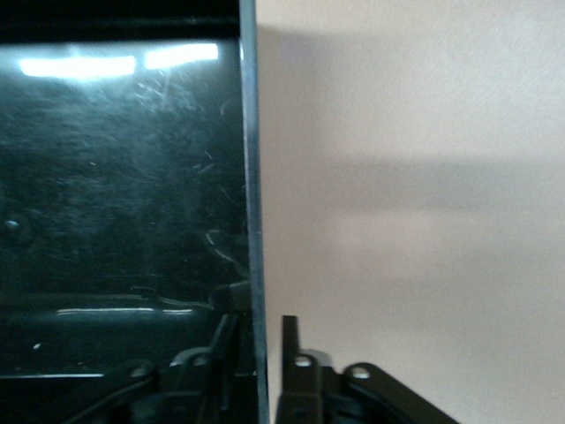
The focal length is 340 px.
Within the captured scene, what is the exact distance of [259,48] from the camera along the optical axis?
0.588 feet

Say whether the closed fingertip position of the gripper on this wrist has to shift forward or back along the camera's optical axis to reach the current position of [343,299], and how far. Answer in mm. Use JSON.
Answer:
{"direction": "forward", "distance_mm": 47}

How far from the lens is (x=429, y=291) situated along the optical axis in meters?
0.210

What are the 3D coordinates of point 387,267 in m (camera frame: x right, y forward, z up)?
(0.062, 0.206, -0.032)

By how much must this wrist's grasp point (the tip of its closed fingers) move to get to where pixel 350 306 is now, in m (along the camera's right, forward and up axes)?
(0.051, 0.049, 0.002)

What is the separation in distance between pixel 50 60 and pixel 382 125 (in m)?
0.174

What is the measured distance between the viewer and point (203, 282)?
0.644 ft

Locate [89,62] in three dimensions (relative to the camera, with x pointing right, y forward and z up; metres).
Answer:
(-0.098, 0.170, 0.076)

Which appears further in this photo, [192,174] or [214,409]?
[192,174]

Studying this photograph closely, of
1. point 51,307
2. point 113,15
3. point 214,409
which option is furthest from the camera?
point 51,307

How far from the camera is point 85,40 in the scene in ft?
0.548

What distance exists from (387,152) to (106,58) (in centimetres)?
15.4

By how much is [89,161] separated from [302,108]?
0.386 ft

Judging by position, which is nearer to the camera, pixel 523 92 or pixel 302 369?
pixel 302 369

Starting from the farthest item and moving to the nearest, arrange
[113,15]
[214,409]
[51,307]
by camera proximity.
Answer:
[51,307], [113,15], [214,409]

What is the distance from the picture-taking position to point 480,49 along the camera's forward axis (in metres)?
0.177

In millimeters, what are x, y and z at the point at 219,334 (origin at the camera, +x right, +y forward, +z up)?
(-27, 139, -49)

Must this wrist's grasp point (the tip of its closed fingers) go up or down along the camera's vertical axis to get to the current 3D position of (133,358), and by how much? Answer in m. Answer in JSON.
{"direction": "down", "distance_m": 0.029}

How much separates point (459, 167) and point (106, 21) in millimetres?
199

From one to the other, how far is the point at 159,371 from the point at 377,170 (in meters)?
0.145

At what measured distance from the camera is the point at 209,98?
0.566 ft

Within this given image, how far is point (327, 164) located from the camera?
0.629 ft

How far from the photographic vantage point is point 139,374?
108 mm

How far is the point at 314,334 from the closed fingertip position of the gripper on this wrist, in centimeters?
6.3

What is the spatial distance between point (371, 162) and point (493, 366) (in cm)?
15.9

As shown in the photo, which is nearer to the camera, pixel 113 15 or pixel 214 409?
pixel 214 409

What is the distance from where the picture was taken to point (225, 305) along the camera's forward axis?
20.0 cm
